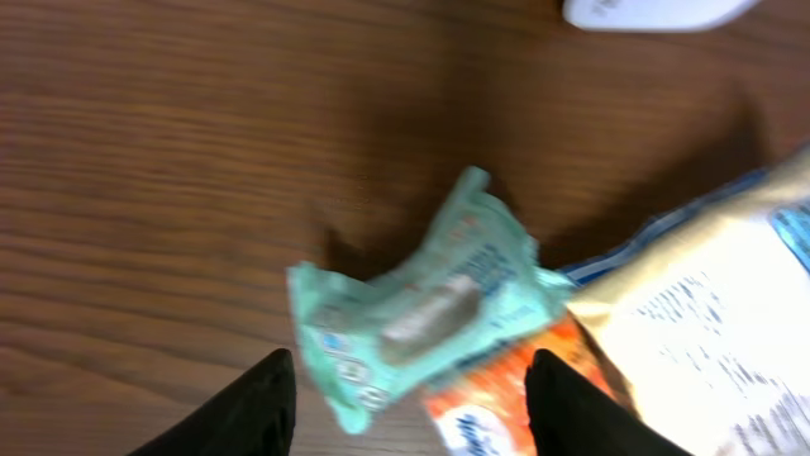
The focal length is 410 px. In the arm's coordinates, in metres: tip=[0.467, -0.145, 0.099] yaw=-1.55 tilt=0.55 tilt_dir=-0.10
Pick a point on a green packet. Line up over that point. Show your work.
Green packet: pixel (386, 328)
Where the gripper would land: (392, 329)
Offset right in the image ~ -0.002 m
Offset up in the image ~ 0.000 m
Image right, in the arm's axes = (cos(yaw), sin(yaw)) = (cos(-1.55), sin(-1.55)) = (0.021, -1.000)
Image up, in the arm's axes = (-sin(yaw), cos(yaw)) = (1.000, 0.021)
Move = offset right * image right + offset up * image up = -0.002 * (0.021, -1.000) + 0.000 * (1.000, 0.021) = (0.000, 0.002) m
Goal = tip + move = (0.467, -0.145) + (0.000, 0.002) = (0.467, -0.143) m
Length of the move = sqrt(0.000**2 + 0.002**2) = 0.002 m
Lined up before moving (within 0.02 m)? 0.002 < 0.02, so yes
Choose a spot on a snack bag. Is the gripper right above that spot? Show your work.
Snack bag: pixel (476, 407)
Where the gripper would land: (392, 329)
Offset right in the image ~ 0.035 m
Offset up in the image ~ -0.033 m
Image right, in the arm's axes = (cos(yaw), sin(yaw)) = (cos(-1.55), sin(-1.55)) = (0.021, -1.000)
Image up, in the arm's axes = (-sin(yaw), cos(yaw)) = (1.000, 0.021)
Move = offset right * image right + offset up * image up = 0.035 * (0.021, -1.000) + (-0.033) * (1.000, 0.021) = (-0.032, -0.036) m
Goal = tip + move = (0.467, -0.145) + (-0.032, -0.036) = (0.435, -0.181) m
Length of the move = sqrt((-0.032)**2 + (-0.036)**2) = 0.048 m
Lined up (within 0.02 m)? 0.048 >= 0.02, so no
